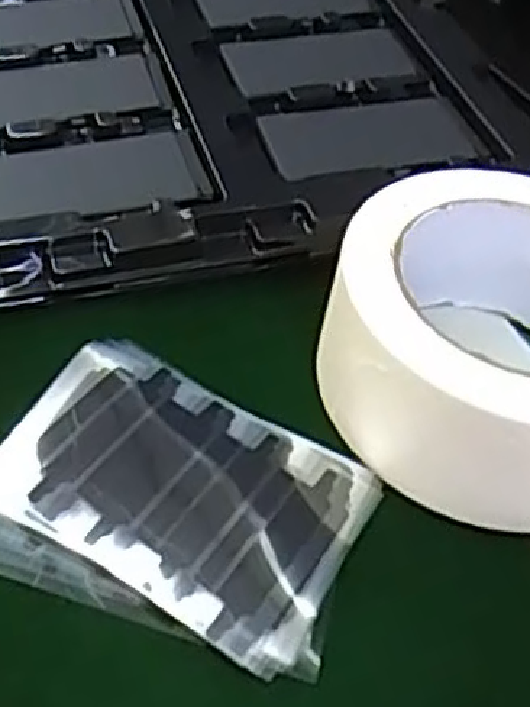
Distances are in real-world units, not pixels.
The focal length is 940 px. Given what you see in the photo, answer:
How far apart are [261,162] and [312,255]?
50 mm

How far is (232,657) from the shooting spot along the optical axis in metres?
0.26

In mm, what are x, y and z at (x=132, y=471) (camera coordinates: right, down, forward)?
(-41, 36, 297)

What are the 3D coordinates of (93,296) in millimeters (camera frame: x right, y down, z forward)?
(-64, -21, 348)

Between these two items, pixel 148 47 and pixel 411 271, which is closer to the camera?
pixel 411 271

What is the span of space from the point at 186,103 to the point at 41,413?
0.579 ft

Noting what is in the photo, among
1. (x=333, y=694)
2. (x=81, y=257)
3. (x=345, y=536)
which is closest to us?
(x=333, y=694)

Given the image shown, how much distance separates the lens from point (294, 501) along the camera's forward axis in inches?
11.70

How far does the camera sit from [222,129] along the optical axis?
40.3 cm

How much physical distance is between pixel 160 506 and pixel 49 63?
0.24m

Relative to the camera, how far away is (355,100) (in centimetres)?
42.7

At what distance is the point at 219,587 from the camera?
274mm

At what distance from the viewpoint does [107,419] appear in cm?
30.9

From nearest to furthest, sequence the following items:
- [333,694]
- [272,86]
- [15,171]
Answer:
[333,694]
[15,171]
[272,86]

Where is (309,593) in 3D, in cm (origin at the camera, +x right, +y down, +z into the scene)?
(1.2, 6.6, 27.8)

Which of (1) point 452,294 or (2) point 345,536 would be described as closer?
(2) point 345,536

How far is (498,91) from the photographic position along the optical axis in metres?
0.46

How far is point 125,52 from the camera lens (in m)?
0.44

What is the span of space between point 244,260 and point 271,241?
1.3cm

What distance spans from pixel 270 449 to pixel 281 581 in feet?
0.15

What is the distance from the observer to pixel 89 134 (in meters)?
0.40

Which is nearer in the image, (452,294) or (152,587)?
(152,587)

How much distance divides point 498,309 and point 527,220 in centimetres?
4.1
